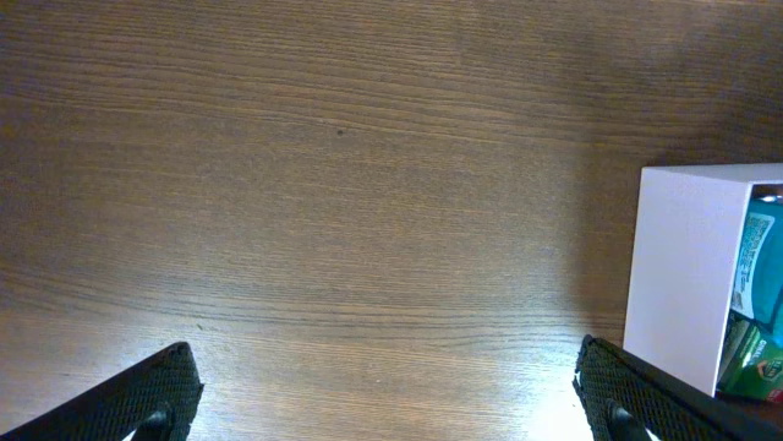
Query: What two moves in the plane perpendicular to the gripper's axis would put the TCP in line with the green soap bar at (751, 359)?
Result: 270 mm right, then 151 mm down
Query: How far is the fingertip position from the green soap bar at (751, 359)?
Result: 343 mm
